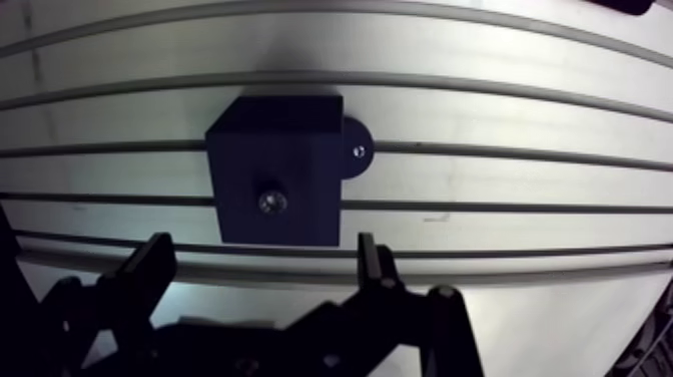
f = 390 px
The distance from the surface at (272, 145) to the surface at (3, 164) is 0.322 m.
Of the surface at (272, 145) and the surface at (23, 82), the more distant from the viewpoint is the surface at (23, 82).
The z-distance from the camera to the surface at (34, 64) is 0.237 m.
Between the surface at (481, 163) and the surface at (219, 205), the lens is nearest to the surface at (219, 205).
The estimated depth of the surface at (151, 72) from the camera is 0.246 m.
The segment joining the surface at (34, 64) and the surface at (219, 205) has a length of 0.220 m.
